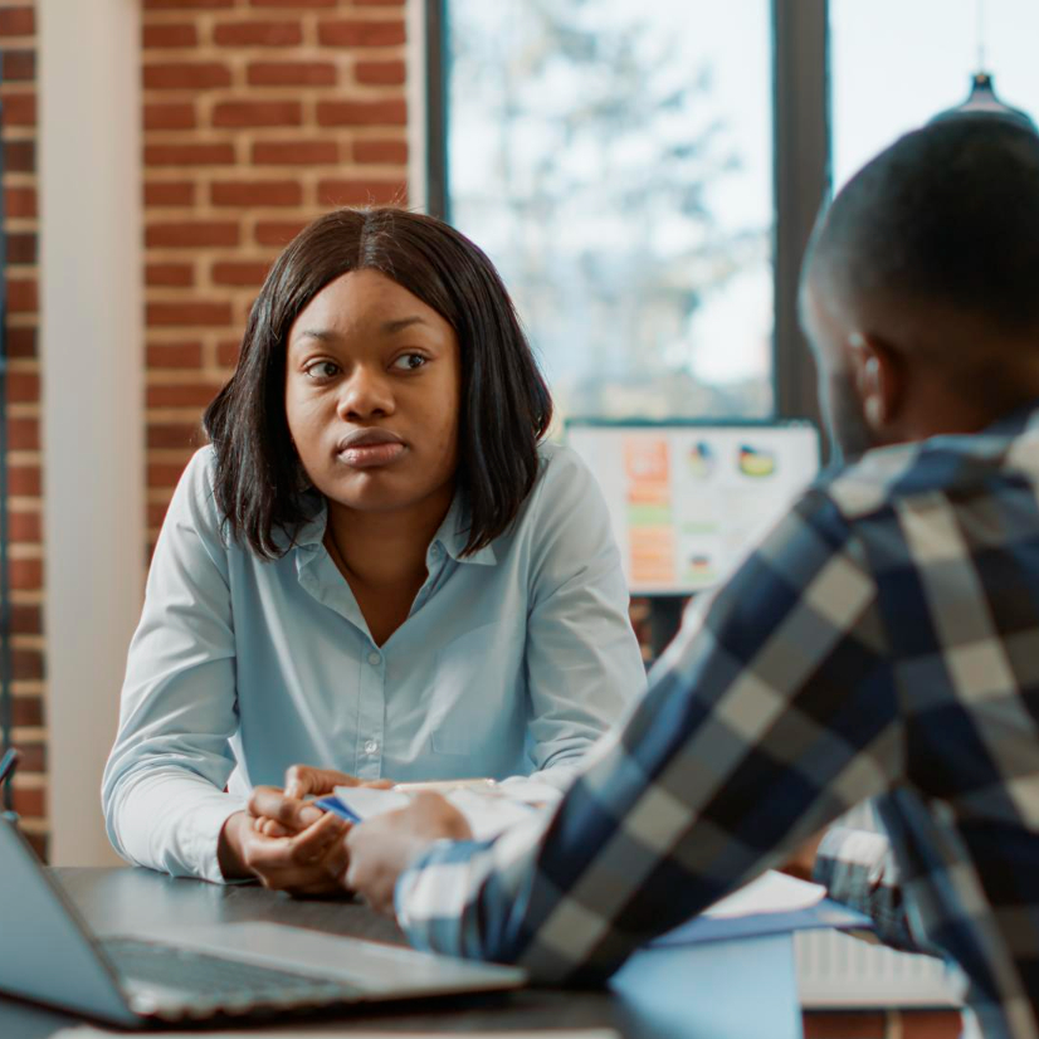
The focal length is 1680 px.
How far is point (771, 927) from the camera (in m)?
1.174
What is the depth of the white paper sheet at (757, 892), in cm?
121.4
